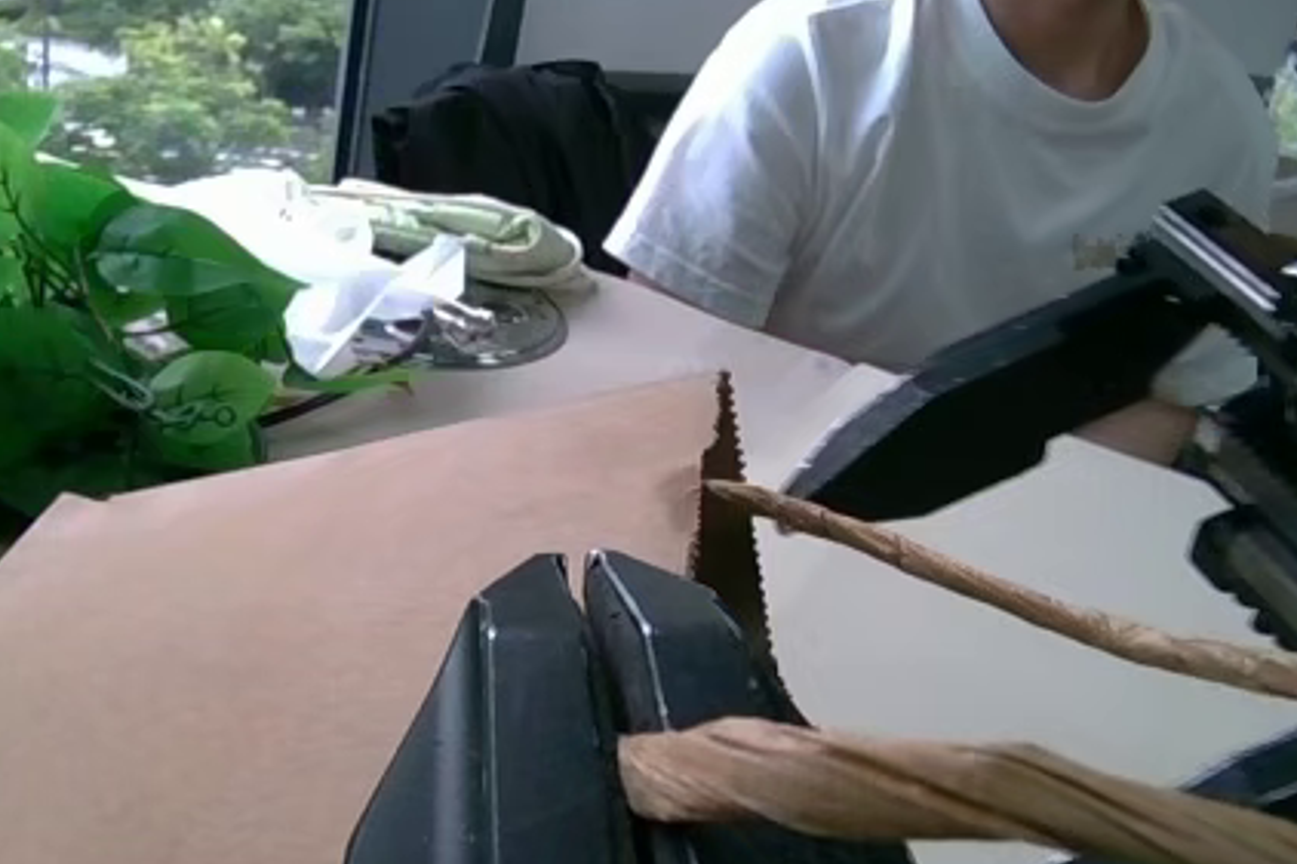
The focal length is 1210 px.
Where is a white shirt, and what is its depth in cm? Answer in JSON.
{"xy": [978, 99], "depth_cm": 81.3}
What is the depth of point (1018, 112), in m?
0.812
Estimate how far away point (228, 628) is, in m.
0.182
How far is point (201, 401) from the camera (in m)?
0.402
